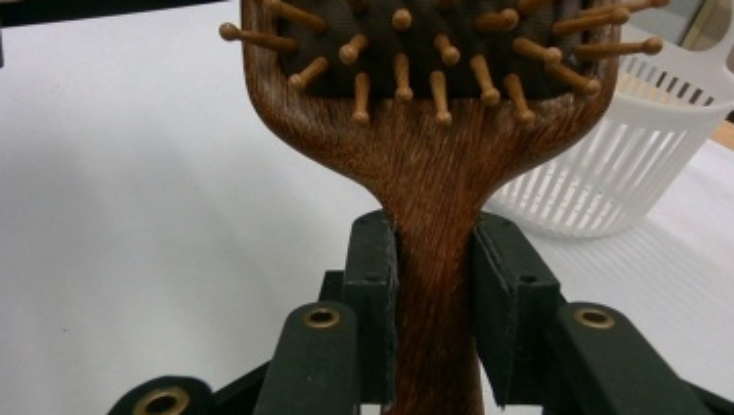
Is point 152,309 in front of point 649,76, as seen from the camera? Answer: yes
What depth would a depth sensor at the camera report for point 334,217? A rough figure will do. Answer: 26 centimeters
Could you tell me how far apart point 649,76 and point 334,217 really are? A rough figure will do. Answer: 20 centimeters
